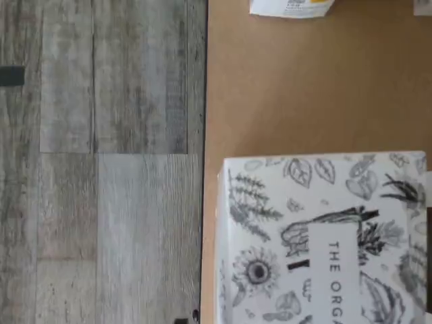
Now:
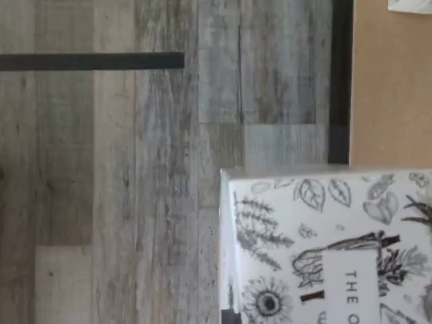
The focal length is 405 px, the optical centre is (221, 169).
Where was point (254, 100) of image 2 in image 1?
[112, 125]
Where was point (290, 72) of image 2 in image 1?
[156, 91]
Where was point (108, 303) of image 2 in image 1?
out of view
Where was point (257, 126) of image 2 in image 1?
[115, 156]
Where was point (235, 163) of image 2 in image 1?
[86, 201]
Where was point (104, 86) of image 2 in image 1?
out of view
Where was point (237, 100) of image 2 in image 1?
[90, 125]
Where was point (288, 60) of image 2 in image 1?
[154, 76]
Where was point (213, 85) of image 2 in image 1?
[60, 105]
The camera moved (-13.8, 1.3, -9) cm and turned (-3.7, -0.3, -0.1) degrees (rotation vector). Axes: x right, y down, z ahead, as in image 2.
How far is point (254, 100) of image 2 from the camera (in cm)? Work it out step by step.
Same point in image 1: (112, 125)
Lens distortion: small
Corrected for the turn = (112, 125) rotated by (3.7, 0.3, 0.1) degrees = (113, 98)
Disparity in x = 113 - 254 = -141 px
Pixels from centre = 113 - 221 = -108 px
Depth = (focal length × move right - pixels from centre × move ahead) / disparity = (405 × (-13.8) - (-108) × (-9)) / (-141) = (-5589 - 972) / (-141) = -6561 / (-141) = 46.5 cm
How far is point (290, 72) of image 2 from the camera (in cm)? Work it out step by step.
Same point in image 1: (156, 91)
Lens distortion: small
Corrected for the turn = (156, 91) rotated by (3.7, 0.3, 0.1) degrees = (157, 63)
Disparity in x = 157 - 290 = -133 px
Pixels from centre = 157 - 221 = -64 px
Depth = (focal length × move right - pixels from centre × move ahead) / disparity = (405 × (-13.8) - (-64) × (-9)) / (-133) = (-5589 - 576) / (-133) = -6165 / (-133) = 46.4 cm
